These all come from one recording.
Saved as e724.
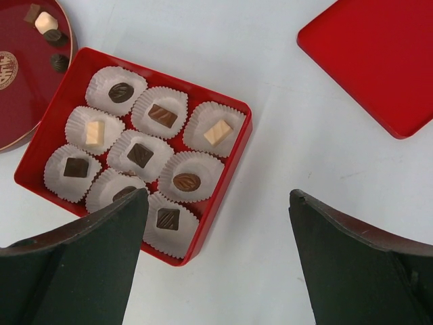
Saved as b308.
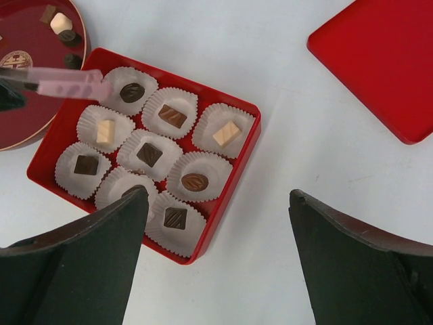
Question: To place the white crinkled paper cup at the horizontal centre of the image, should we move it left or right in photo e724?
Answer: Right.

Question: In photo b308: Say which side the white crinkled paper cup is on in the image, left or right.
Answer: Left.

